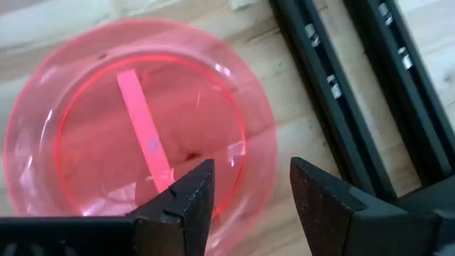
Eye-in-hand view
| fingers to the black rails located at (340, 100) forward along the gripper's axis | 5.0 cm. |
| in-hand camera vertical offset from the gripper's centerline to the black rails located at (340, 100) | Up by 2.1 cm. |
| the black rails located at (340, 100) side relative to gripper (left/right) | Right. |
